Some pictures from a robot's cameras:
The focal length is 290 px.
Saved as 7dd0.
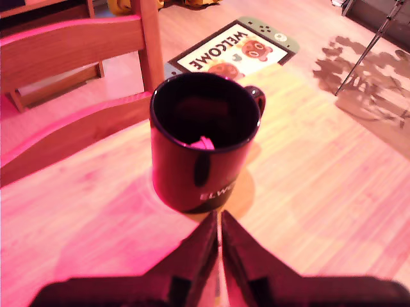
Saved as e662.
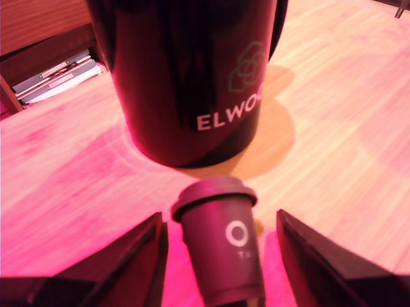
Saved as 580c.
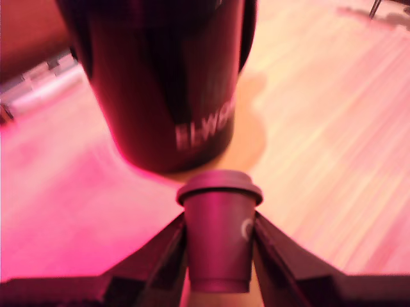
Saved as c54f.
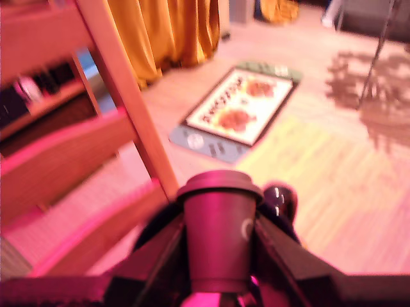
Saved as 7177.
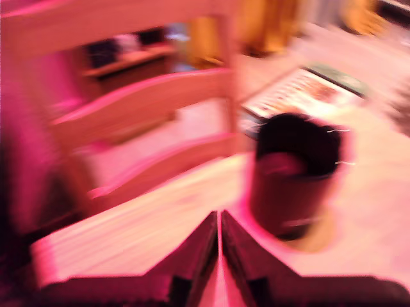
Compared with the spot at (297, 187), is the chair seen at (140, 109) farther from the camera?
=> Yes.
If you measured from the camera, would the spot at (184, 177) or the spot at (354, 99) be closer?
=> The spot at (184, 177).
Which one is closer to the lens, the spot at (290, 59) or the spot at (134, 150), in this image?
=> The spot at (134, 150).
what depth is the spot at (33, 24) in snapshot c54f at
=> 27.9cm.
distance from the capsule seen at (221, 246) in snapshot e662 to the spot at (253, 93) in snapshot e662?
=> 7.5cm.
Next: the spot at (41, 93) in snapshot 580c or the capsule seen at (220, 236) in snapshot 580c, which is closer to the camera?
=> The capsule seen at (220, 236) in snapshot 580c.
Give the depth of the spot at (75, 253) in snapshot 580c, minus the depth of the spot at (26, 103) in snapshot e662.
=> -93.8cm.
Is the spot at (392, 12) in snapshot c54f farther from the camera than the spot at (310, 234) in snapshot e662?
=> Yes.
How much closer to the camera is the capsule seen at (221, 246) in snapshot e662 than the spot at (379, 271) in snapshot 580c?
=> 3.9cm.
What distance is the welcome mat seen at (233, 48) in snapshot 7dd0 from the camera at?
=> 168.9cm.
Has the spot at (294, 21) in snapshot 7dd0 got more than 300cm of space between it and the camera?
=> No.
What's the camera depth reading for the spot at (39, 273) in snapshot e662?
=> 12.5cm.
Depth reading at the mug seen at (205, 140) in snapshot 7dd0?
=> 26.8cm.
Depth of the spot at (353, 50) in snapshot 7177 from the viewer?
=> 212.3cm.
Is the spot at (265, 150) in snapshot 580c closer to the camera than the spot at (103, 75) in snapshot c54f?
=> Yes.
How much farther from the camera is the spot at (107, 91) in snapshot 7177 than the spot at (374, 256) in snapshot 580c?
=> 108.5cm.
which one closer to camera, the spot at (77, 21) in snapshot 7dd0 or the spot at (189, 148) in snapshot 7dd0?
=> The spot at (189, 148) in snapshot 7dd0.
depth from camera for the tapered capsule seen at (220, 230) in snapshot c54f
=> 10.2cm.
